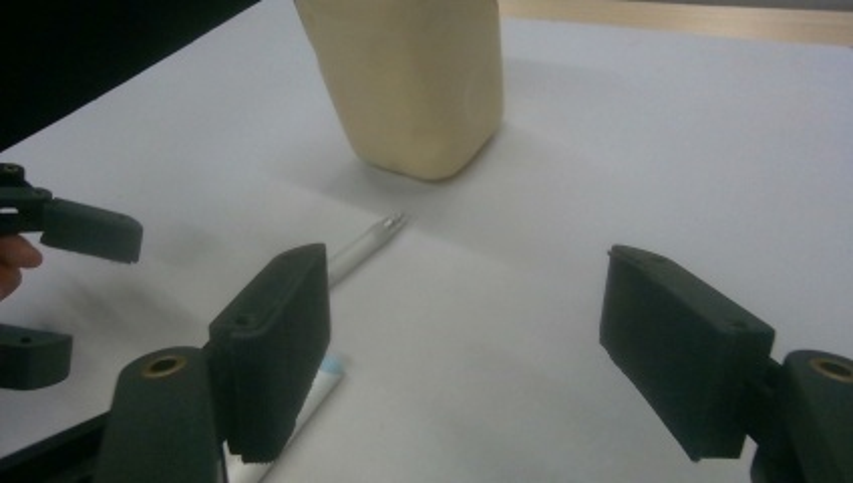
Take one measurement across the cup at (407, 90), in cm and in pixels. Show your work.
Actual size ≈ 10.0 cm
Opposite edges: (328, 90), (501, 90)
Size in pixels = 501 − 328 = 173 px
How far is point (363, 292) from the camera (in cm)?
22.2
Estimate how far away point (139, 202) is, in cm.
31.4
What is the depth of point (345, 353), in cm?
20.0
